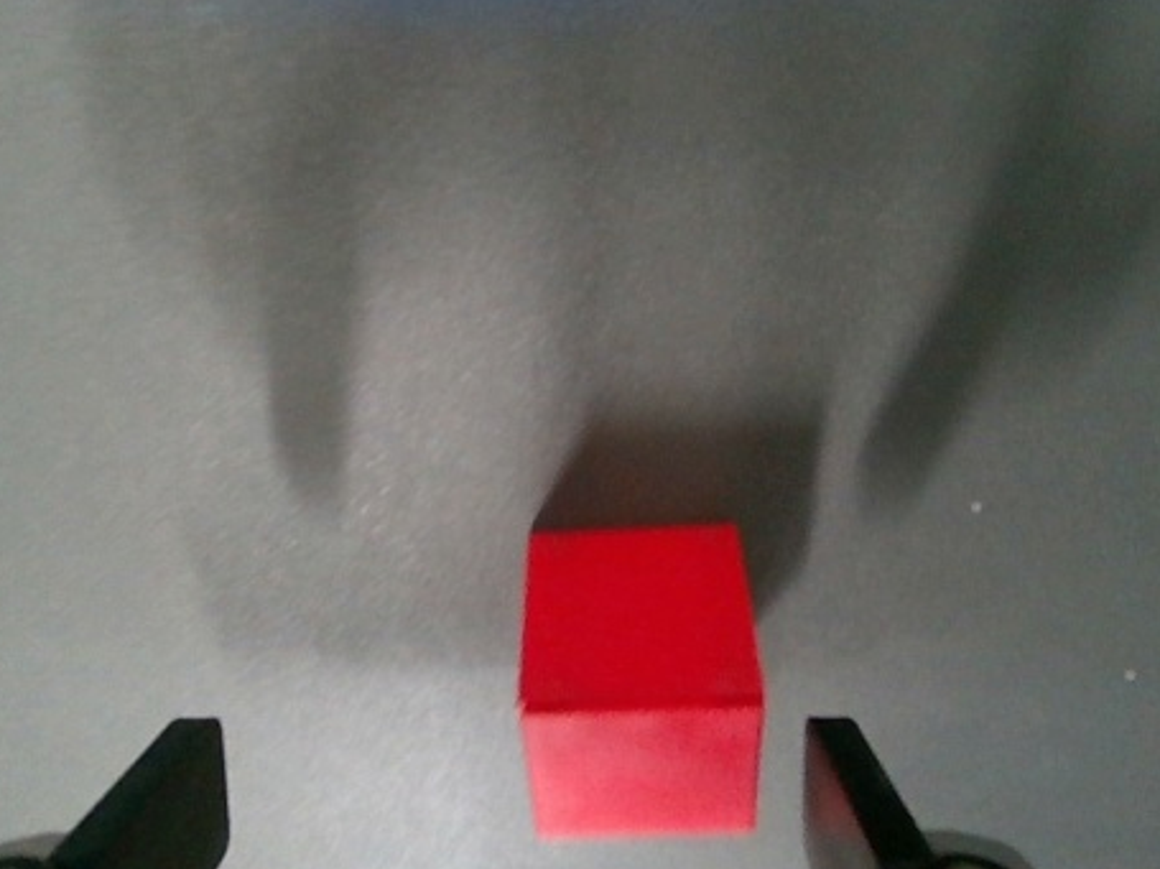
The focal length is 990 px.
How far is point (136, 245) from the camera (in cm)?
14.0
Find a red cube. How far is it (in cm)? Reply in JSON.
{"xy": [641, 676], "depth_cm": 14.2}
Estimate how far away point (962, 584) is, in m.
0.175
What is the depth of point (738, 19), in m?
0.120
